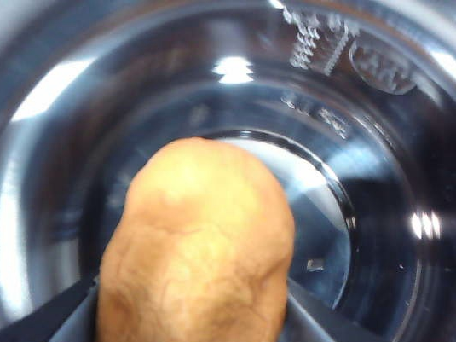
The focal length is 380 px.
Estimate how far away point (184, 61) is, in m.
0.16
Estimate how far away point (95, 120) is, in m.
0.17
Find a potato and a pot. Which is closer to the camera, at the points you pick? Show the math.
Potato: pixel (197, 273), depth ~ 9.0 cm
Pot: pixel (14, 171), depth ~ 15.4 cm
Comparison: 9.0 < 15.4
Answer: potato
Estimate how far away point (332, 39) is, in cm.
14.3
